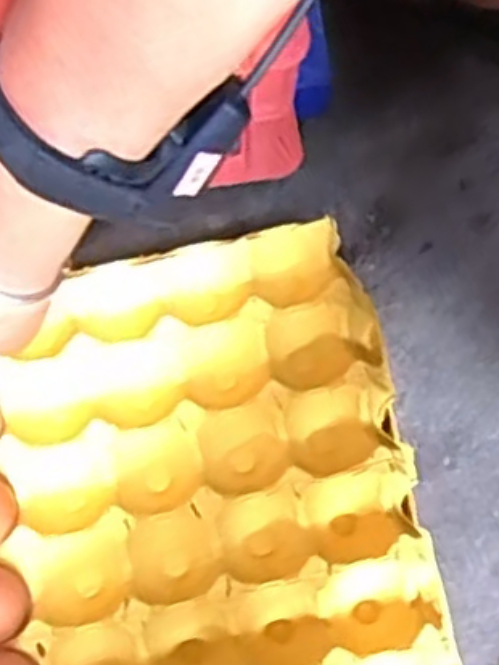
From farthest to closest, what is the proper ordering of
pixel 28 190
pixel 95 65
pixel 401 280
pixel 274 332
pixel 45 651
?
pixel 401 280 → pixel 274 332 → pixel 45 651 → pixel 28 190 → pixel 95 65

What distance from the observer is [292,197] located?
2.408 ft

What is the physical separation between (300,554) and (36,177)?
283mm

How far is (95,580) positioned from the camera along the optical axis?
0.537m

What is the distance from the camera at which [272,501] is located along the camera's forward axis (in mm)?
527

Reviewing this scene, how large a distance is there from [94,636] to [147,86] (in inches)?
12.08

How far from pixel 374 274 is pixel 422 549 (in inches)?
10.07

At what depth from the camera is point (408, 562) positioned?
0.507 meters

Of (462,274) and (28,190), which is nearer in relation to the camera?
(28,190)

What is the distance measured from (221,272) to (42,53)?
0.829ft

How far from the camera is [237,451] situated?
564 millimetres

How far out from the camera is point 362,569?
0.508 meters

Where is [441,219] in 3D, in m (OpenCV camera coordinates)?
(0.148, -0.086, 0.732)

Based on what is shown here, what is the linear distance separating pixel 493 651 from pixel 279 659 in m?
0.185

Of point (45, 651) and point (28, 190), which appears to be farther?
point (45, 651)

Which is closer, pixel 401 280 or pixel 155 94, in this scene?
pixel 155 94

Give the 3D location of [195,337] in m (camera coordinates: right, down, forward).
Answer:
(-0.031, 0.003, 0.555)

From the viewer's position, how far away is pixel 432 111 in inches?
30.03

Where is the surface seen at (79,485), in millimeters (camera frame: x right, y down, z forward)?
(-98, 89, 542)

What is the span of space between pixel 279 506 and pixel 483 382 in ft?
0.769

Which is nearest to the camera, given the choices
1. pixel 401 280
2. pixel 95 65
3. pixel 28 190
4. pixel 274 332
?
pixel 95 65

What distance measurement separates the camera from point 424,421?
0.682 meters

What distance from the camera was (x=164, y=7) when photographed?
0.985ft
